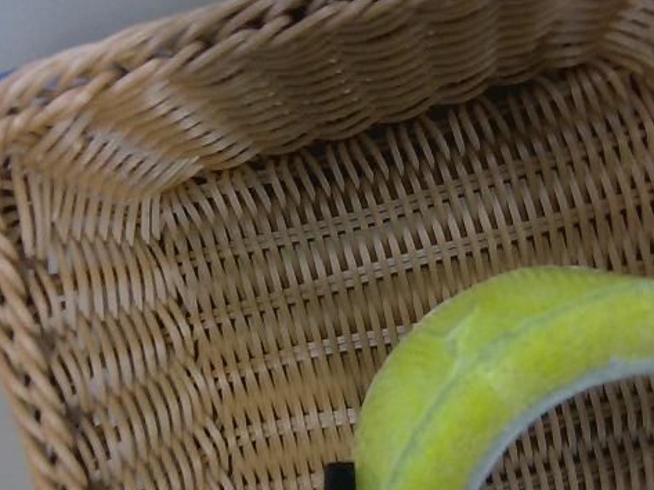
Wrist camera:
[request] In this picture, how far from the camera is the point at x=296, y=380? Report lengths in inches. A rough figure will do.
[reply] 9 in.
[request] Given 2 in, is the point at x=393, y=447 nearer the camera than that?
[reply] No.
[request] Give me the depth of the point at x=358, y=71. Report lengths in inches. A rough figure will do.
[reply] 7 in.
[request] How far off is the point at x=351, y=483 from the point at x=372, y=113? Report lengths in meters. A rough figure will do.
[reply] 0.12 m.
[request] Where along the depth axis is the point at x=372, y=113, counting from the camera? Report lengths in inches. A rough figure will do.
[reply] 8 in.
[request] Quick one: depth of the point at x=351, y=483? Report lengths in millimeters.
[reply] 136 mm.
